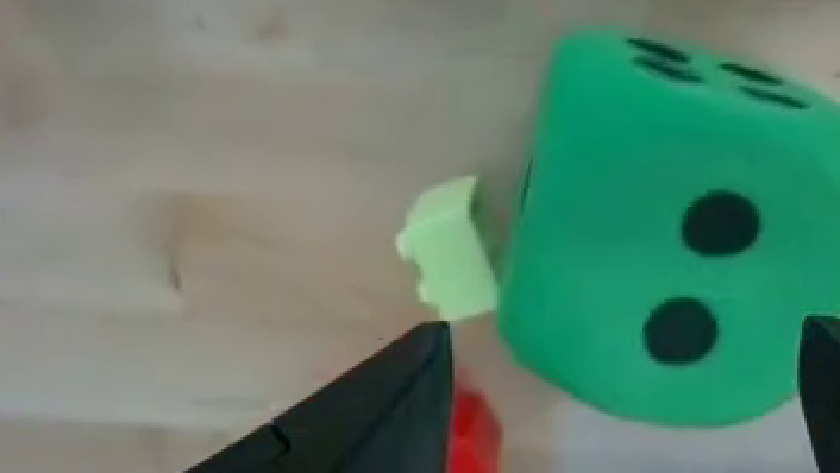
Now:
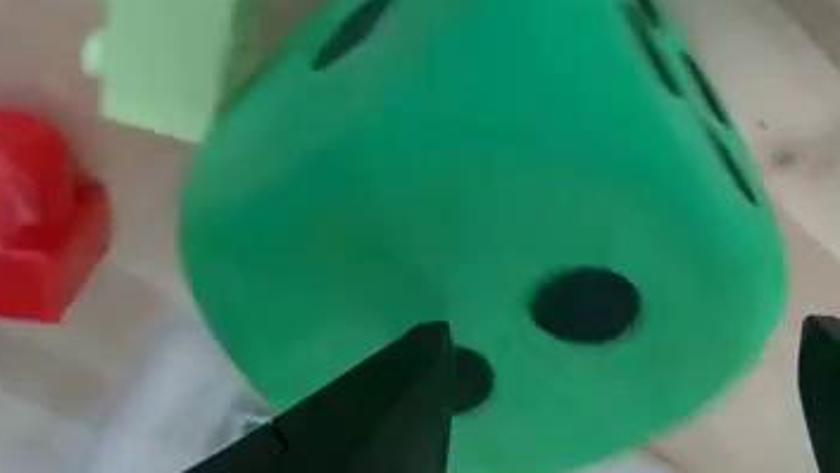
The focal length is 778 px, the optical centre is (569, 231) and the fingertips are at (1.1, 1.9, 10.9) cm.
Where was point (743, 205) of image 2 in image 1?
[790, 111]
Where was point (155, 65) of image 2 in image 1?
[452, 274]
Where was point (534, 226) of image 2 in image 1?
[651, 195]
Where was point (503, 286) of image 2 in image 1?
[664, 242]
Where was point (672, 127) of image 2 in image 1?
[697, 96]
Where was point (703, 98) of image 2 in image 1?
[742, 76]
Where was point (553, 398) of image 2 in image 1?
[756, 301]
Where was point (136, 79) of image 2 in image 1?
[448, 289]
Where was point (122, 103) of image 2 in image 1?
[450, 309]
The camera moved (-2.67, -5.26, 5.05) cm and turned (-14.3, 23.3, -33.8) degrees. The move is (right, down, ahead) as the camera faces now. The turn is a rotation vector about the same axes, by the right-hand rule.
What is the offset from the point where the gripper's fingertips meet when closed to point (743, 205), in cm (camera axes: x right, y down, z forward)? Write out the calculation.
Same point in image 1: (790, 111)
Lens distortion: small
With the camera's turn undone = (790, 111) rotated by (14.3, -23.3, 33.8) degrees = (574, -23)
Shift in y = -23 - 205 = -228 px
Pixels from centre = -23 - 231 = -254 px
Depth = (focal length * move down - pixels from centre * move ahead) / shift = (778 * (-5.26) - (-254) * 5.05) / (-228) = (-4092.28 - (-1282.7)) / (-228) = -2809.58 / (-228) = 12.3 cm
Right of the camera = (x - centre x) * depth / focal length = (743 - 569) * 12.3 / 778 = 2.8 cm
Down from the camera = (y - centre y) * depth / focal length = (205 - 231) * 12.3 / 778 = -0.4 cm
Offset = (right, down, depth) - fingertips = (2.8, -0.4, 12.3) - (1.1, 1.9, 10.9) = (1.7, -2.3, 1.4) cm
Would closing now pinch that exact spot? no
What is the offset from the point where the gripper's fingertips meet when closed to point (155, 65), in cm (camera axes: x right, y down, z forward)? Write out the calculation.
Same point in image 1: (452, 274)
Lens distortion: small
With the camera's turn undone = (452, 274) rotated by (14.3, -23.3, 33.8) degrees = (153, -114)
Shift in y = -114 - 65 = -179 px
Pixels from centre = -114 - 231 = -345 px
Depth = (focal length * move down - pixels from centre * move ahead) / shift = (778 * (-5.26) - (-345) * 5.05) / (-179) = (-4092.28 - (-1742.25)) / (-179) = -2350.03 / (-179) = 13.1 cm
Right of the camera = (x - centre x) * depth / focal length = (155 - 569) * 13.1 / 778 = -7.0 cm
Down from the camera = (y - centre y) * depth / focal length = (65 - 231) * 13.1 / 778 = -2.8 cm
Offset = (right, down, depth) - fingertips = (-7.0, -2.8, 13.1) - (1.1, 1.9, 10.9) = (-8.1, -4.7, 2.2) cm
Would closing now pinch that exact spot? no
